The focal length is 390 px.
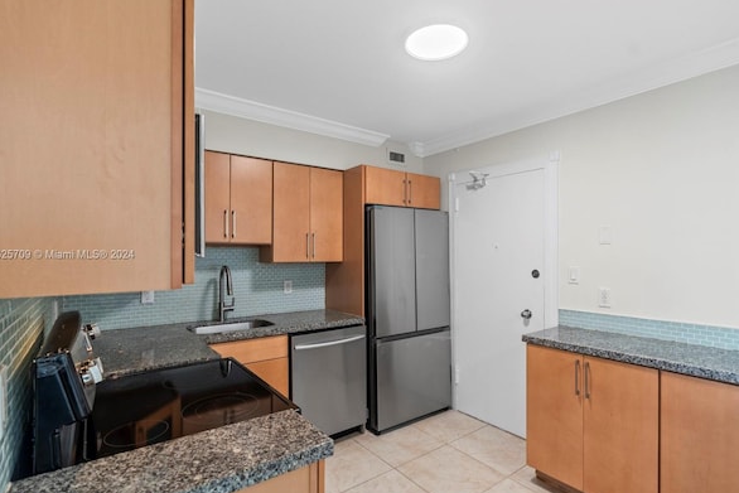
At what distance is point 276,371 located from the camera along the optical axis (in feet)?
8.47

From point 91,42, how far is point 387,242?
2.49 metres

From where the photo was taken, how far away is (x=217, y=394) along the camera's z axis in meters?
1.44

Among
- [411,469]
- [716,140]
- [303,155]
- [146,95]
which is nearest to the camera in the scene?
[146,95]

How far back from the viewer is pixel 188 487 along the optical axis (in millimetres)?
823

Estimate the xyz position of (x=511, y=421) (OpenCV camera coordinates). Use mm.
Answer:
(1126, 1391, 3003)

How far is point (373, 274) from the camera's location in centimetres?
301

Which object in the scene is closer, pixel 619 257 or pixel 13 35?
pixel 13 35

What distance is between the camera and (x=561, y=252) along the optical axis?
2710 mm

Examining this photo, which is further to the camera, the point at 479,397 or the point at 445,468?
the point at 479,397

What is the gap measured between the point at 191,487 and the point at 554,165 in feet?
9.24

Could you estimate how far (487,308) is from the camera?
3.18 metres

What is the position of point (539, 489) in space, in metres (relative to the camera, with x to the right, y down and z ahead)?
(1.02, 1.46, 2.26)

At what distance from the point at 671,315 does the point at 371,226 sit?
201 centimetres

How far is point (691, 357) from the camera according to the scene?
6.02 ft

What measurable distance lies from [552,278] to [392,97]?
1.71 m

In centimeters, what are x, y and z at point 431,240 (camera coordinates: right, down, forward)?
(56, -5, 341)

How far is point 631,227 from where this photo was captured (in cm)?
236

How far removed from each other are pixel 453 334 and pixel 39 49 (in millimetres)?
3311

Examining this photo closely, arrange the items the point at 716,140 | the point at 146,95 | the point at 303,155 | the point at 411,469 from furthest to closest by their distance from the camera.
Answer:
the point at 303,155 → the point at 411,469 → the point at 716,140 → the point at 146,95

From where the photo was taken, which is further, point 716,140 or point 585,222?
point 585,222

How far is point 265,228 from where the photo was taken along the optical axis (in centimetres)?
289

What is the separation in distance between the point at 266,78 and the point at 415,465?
8.85 ft
